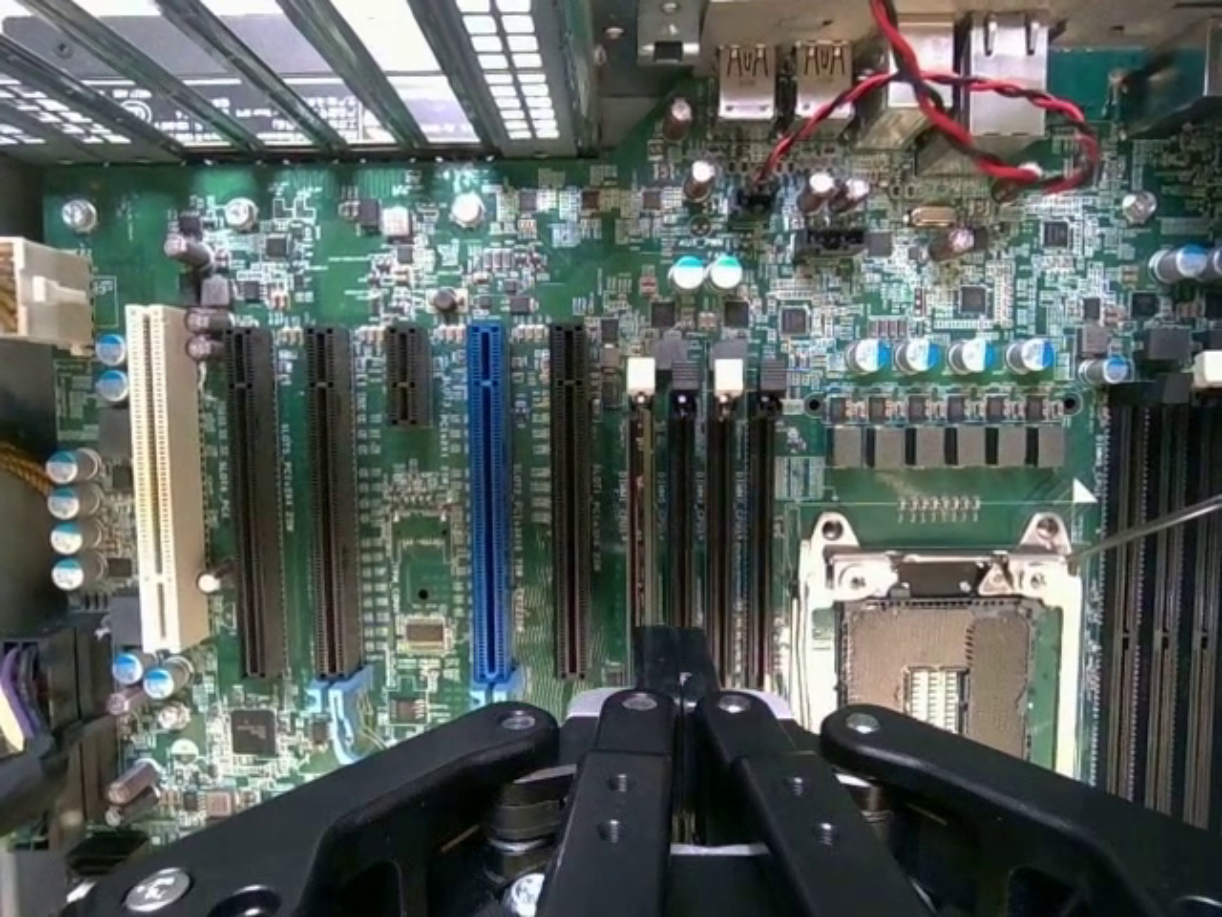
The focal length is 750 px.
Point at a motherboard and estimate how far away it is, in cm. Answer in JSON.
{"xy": [430, 425], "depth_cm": 19.6}
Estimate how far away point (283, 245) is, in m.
0.191
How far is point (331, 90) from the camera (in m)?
0.155
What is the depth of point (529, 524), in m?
0.197
